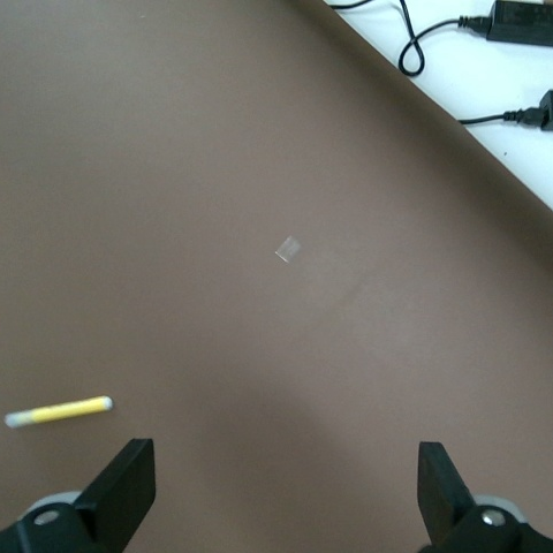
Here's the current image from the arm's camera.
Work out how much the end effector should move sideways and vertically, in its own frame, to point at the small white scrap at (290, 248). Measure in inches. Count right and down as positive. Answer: [-0.9, -2.7]
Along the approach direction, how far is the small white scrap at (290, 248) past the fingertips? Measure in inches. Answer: 16.7
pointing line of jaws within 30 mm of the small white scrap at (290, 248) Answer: No.
